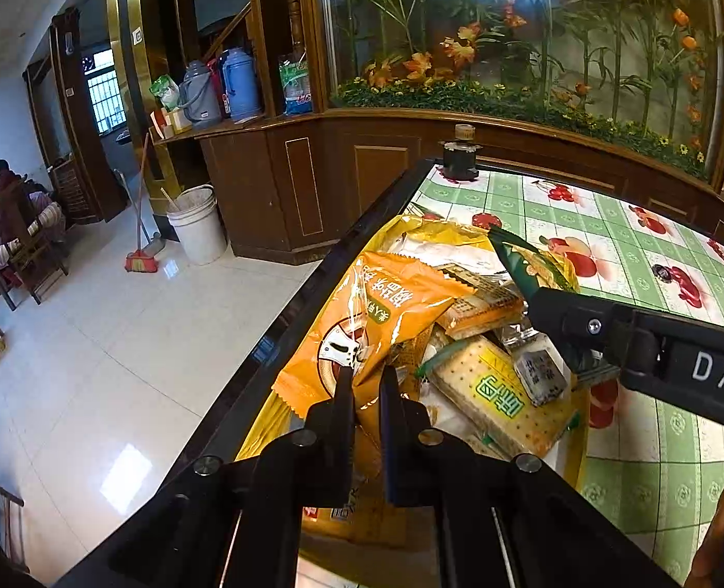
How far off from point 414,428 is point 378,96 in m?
1.314

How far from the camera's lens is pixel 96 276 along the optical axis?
1.767m

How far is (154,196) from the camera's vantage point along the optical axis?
174.2 cm

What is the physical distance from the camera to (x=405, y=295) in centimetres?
12.4

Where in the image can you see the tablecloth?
[640,244]

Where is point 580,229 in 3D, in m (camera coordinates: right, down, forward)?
(0.312, -0.092, 0.373)

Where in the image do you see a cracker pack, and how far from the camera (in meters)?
[490, 393], 0.173 meters

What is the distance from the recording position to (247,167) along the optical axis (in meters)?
1.293

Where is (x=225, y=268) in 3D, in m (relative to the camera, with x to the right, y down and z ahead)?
(-0.758, -0.142, 1.656)

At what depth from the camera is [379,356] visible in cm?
11.4

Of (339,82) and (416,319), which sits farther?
(339,82)

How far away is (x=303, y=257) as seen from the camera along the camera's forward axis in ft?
5.268

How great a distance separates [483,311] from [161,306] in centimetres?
171.5

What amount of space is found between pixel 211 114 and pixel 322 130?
1.958 ft

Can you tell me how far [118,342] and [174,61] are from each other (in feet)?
5.298

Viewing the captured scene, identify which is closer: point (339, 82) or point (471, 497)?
point (471, 497)

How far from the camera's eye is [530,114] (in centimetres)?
94.3

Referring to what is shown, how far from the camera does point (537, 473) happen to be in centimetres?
6.0

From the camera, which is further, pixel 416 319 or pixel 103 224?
pixel 103 224
